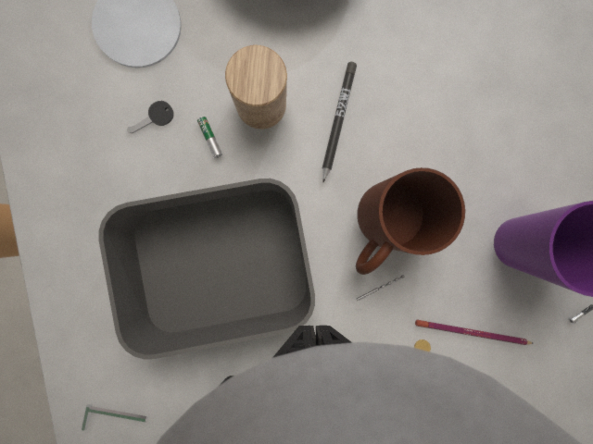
Ranking the battery near [209, 137] and the cylinder near [258, 85] by distance from the camera, which comes out farther? Tell me briefly. The more distant is the battery.
Ranking the cup near [536, 246] and the bin near [207, 268] by distance from the camera, which comes out farther? Tell me briefly. The more distant is the bin.
Could you tell me how far apart the battery near [209, 137] and the pen near [338, 119] really are? Tell me briefly. That's roughly 139 mm.
